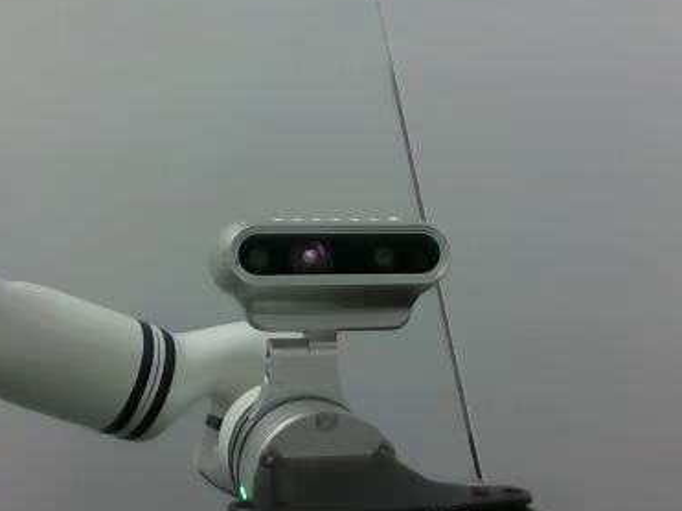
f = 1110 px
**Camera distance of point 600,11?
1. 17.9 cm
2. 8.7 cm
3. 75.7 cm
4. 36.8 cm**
3.

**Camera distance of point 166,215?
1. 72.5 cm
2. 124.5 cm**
1.

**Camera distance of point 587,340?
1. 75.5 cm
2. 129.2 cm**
1.

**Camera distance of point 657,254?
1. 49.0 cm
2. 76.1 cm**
2.

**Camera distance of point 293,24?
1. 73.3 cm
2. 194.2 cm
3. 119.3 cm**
1.

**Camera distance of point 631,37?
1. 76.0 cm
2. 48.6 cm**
1.

